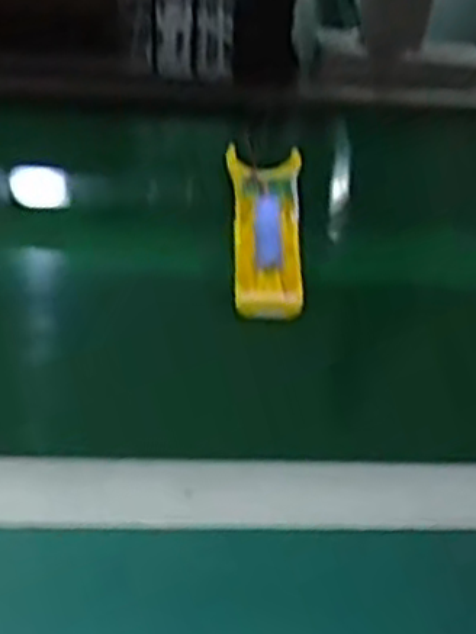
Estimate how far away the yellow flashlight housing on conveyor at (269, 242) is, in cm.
66.0
